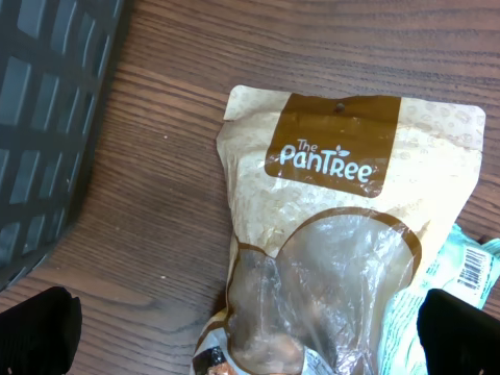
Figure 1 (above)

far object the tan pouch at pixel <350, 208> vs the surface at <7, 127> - The tan pouch at pixel <350, 208>
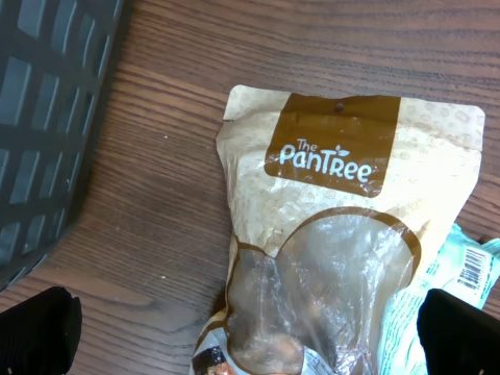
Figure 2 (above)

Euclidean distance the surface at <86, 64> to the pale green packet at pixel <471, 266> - 26 cm
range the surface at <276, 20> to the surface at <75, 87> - 15 cm
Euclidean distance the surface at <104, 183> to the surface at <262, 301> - 15 cm
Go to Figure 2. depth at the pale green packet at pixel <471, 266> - 22 cm
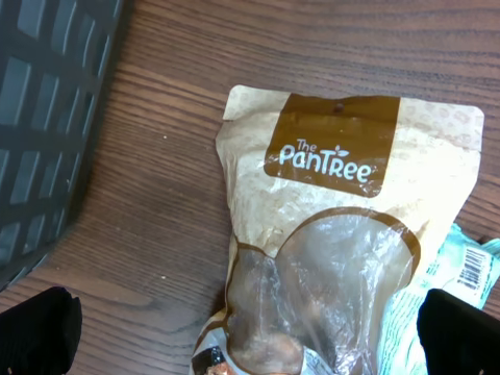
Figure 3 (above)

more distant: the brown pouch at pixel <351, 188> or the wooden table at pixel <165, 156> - The wooden table
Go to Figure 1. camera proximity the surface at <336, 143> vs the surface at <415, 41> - The surface at <336, 143>
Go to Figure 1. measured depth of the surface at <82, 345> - 26 cm
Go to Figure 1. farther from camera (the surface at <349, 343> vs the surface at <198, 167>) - The surface at <198, 167>
